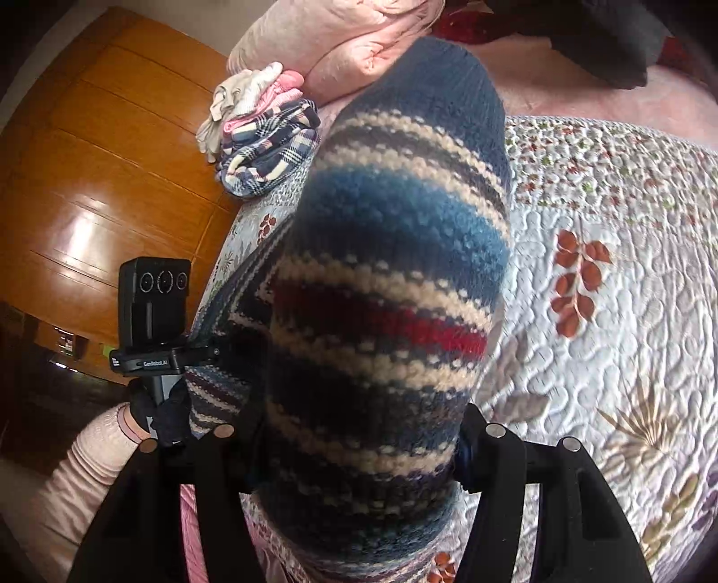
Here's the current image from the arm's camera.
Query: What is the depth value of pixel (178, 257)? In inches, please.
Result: 59.1
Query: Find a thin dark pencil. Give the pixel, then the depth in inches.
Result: can't see any thin dark pencil
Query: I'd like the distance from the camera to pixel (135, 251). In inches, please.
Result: 49.6
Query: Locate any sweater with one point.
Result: (391, 287)
